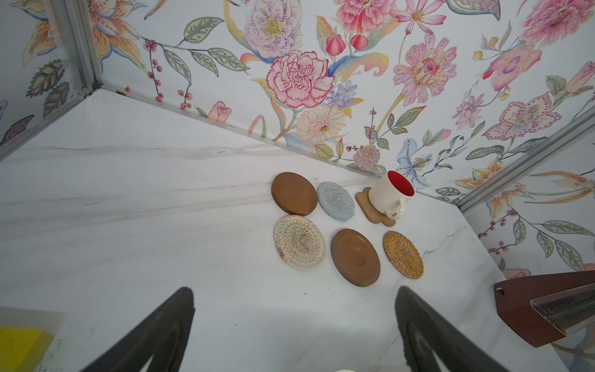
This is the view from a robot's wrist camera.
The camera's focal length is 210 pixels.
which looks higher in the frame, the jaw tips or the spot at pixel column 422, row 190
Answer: The spot at pixel column 422, row 190
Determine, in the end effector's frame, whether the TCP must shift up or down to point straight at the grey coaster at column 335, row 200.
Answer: Down
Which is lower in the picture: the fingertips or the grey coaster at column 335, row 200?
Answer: The fingertips
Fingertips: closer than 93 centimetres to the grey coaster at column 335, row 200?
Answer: Yes
